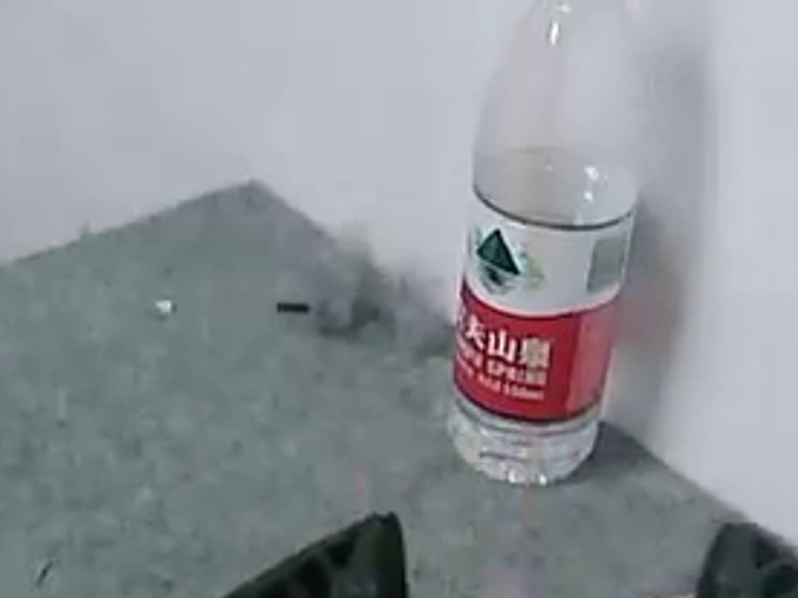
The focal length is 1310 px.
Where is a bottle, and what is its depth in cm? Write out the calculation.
Location: (553, 148)
Edge pixels: (476, 189), (634, 205)
Apparent size = √((634 − 476)² + (205 − 189)²) = 159 px
Actual size ≈ 5.7 cm
Depth = focal length × actual size / apparent size = 1310 × 5.7 / 159 = 47.0 cm
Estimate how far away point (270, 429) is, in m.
0.54
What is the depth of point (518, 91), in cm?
45.7
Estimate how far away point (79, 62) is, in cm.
81.8
